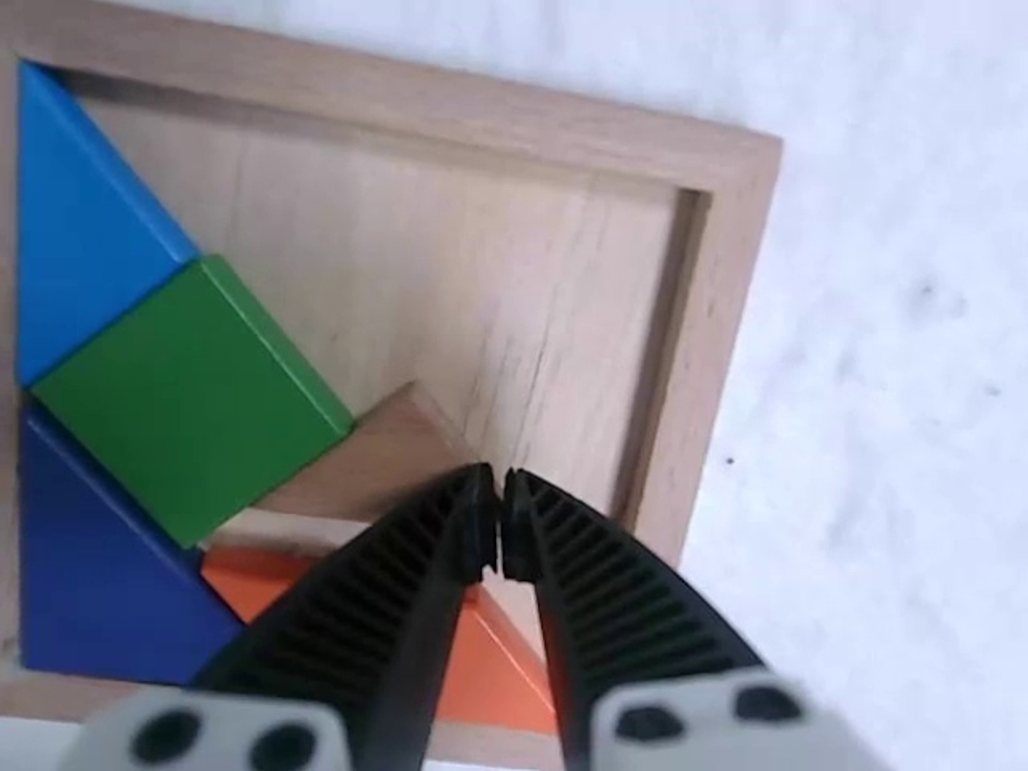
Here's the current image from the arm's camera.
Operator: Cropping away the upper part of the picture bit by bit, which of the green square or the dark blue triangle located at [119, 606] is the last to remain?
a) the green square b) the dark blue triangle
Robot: b
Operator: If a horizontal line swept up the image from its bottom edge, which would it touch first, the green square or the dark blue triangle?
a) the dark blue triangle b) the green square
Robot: a
